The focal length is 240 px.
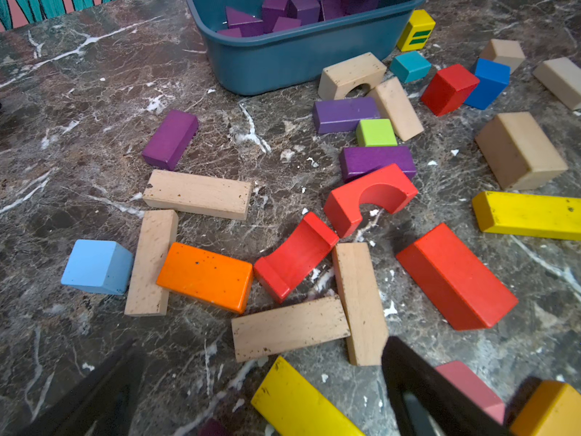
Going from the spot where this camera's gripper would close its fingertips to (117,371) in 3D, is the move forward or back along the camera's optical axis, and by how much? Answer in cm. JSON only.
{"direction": "back", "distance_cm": 2.3}

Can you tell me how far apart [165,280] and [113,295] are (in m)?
0.057

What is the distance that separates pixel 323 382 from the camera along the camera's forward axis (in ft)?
0.543

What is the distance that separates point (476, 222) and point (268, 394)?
20.9 centimetres

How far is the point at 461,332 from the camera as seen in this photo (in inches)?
7.40

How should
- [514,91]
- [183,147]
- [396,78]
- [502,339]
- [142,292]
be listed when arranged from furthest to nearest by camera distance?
[514,91] > [396,78] > [183,147] > [502,339] > [142,292]

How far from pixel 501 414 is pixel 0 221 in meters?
0.385

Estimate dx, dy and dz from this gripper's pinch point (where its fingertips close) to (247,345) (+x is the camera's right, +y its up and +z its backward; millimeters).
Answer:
(-16, -28, -60)

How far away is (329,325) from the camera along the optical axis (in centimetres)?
16.7

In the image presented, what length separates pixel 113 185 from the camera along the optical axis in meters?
0.209

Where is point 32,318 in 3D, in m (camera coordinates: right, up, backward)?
(-0.190, -0.069, -0.159)

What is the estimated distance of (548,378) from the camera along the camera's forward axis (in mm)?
182

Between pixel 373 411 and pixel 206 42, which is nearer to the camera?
pixel 373 411

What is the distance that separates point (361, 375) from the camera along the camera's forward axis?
0.170m

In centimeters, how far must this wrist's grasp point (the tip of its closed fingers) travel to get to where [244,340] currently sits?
6.9

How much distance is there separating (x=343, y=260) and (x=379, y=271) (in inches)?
1.38

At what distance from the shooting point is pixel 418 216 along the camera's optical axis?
0.224 meters

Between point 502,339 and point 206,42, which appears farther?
point 206,42

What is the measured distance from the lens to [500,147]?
0.788 ft

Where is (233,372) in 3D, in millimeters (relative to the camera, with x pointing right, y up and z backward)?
(-39, -96, -162)

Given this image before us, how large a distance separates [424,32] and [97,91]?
1.285 ft

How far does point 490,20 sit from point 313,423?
0.495m

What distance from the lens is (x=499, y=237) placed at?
0.222 m

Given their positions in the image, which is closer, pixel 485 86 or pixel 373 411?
pixel 373 411

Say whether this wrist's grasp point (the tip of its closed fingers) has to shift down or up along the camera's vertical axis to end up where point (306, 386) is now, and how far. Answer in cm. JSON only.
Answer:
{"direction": "down", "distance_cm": 4.6}

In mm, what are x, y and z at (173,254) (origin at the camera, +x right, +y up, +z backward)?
(-81, -24, -160)

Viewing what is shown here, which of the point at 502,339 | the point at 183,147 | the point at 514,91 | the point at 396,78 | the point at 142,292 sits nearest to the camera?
the point at 142,292
